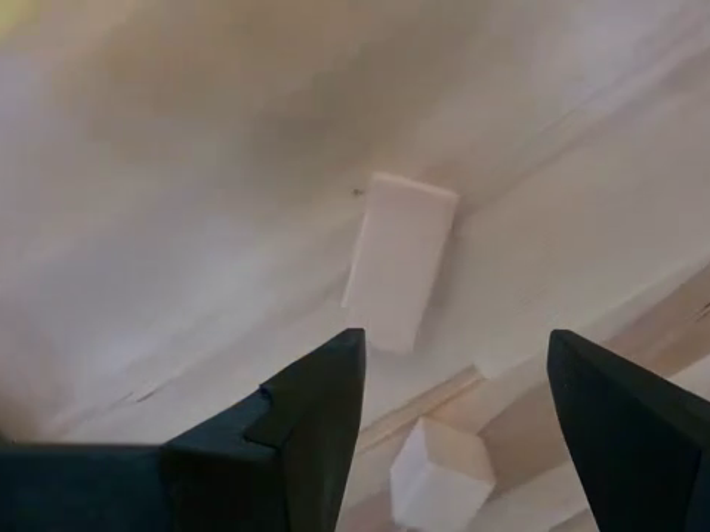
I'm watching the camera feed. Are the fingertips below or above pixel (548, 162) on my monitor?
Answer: Below.
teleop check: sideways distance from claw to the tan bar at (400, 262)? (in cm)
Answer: 1.8 cm left.
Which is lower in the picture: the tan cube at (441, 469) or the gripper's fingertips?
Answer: The tan cube at (441, 469).
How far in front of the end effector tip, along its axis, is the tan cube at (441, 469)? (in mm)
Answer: Around 43 mm.
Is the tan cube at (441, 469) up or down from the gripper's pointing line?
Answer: Down.
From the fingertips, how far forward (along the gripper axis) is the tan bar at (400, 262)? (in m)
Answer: Around 0.069 m.
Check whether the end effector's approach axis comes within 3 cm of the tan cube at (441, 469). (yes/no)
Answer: No.
